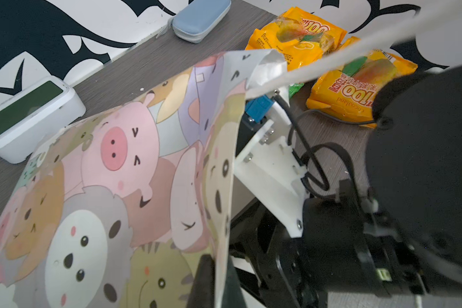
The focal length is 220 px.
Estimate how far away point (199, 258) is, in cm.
9.8
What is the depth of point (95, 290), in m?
0.132
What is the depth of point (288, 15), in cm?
46.1
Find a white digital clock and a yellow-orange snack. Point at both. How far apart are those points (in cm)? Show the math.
White digital clock: pixel (47, 106), depth ≈ 33.6 cm
Yellow-orange snack: pixel (345, 89), depth ≈ 36.6 cm
Difference in the image plane ≈ 48.0 cm
Depth difference = 36.6 − 33.6 = 3.0 cm
Total distance = √(difference in the image plane² + depth difference²) = √(48.0² + 3.0²) = 48.1 cm
